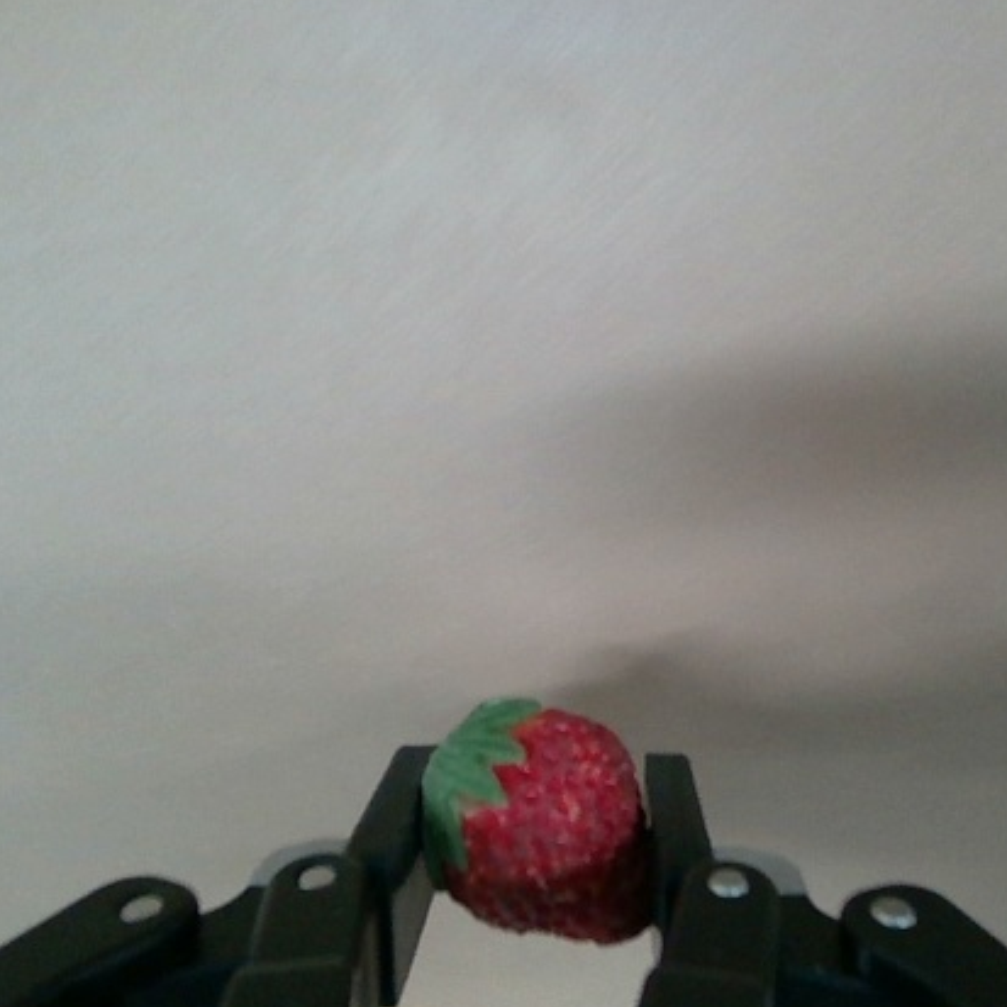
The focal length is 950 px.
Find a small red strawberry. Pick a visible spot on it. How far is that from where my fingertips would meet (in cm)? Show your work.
Where the fingertips would meet: at (548, 805), depth: about 16.4 cm
Small red strawberry: at (537, 835), depth: about 13.0 cm
Forward = object depth - fingertip depth = 13.0 - 16.4 = -3.4 cm
Right of the fingertips: about 0.1 cm
Down from the fingertips: about -0.8 cm
Straight-line distance = sqrt(forward^2 + right^2 + down^2) = sqrt((-3.4)^2 + 0.1^2 + (-0.8)^2) = 3.5 cm
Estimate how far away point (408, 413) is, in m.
0.19
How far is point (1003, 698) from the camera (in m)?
0.18
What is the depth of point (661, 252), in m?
0.17
